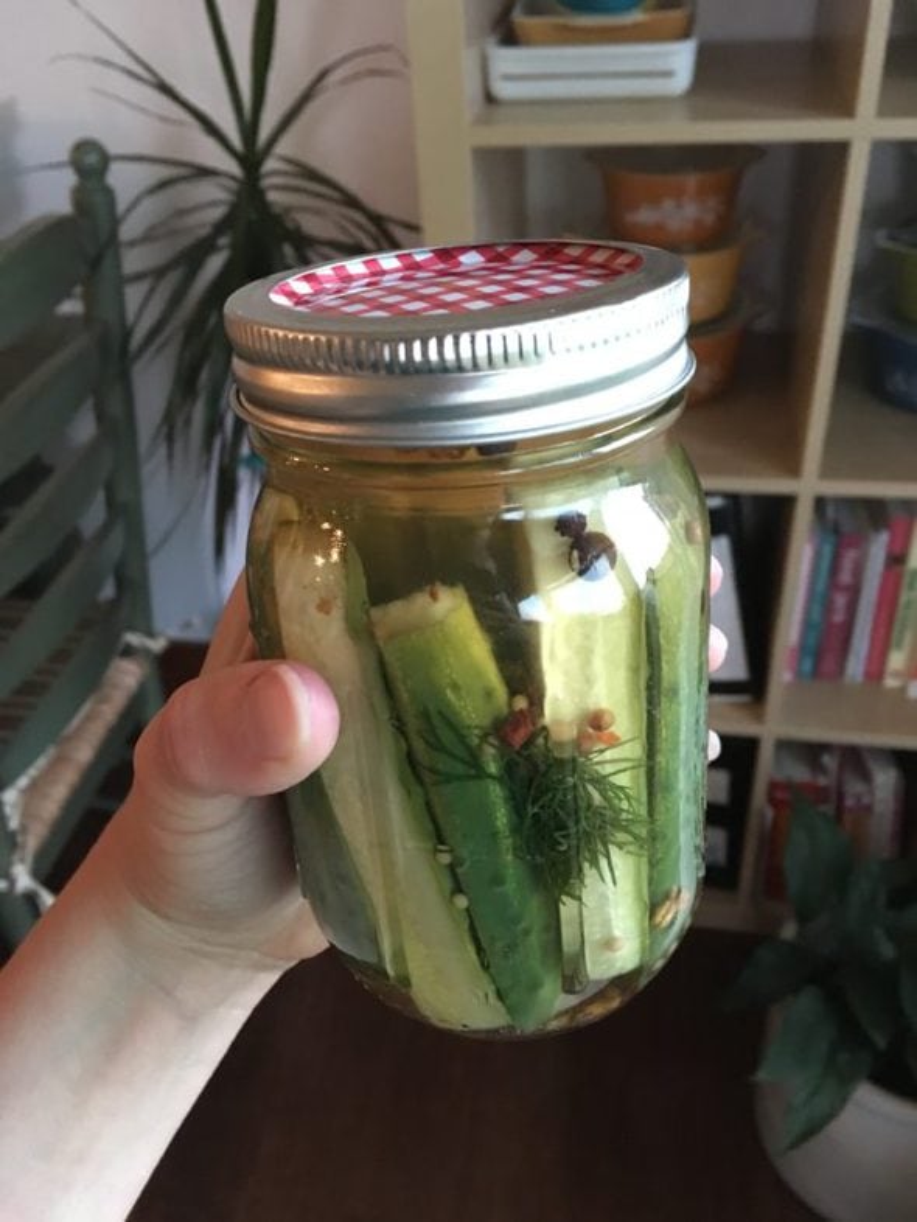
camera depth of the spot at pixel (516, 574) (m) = 0.305
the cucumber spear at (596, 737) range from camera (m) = 0.315
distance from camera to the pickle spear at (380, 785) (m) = 0.322
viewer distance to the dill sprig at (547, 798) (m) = 0.316
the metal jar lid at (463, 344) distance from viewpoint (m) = 0.290
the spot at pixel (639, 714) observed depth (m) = 0.324
